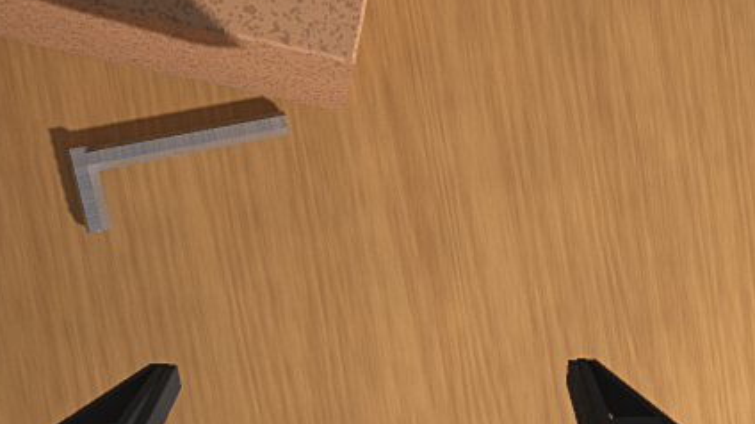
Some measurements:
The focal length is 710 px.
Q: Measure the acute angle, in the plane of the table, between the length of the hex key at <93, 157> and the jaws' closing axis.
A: Approx. 12°
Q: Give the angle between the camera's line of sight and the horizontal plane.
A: Approx. 85°
